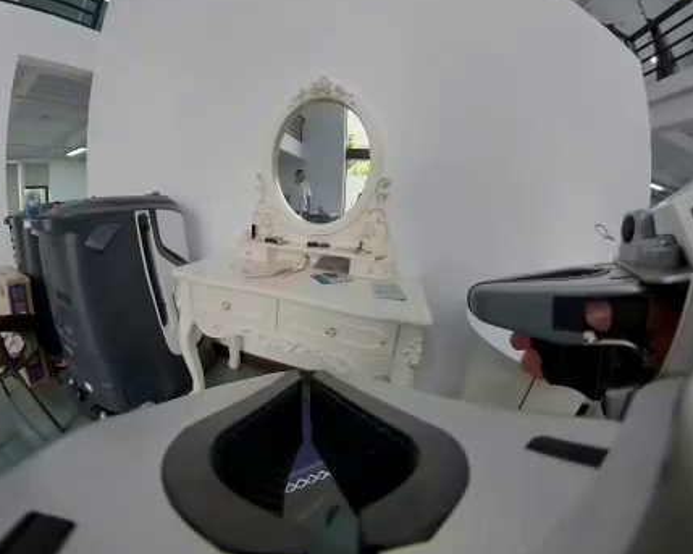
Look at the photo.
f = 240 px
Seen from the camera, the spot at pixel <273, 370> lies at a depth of 143.6 cm.
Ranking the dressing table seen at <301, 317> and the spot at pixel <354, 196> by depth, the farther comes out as the spot at pixel <354, 196>.
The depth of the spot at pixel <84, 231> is 55.8 cm.
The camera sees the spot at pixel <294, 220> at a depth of 109.9 cm.
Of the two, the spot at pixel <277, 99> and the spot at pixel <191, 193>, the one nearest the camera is the spot at pixel <277, 99>.
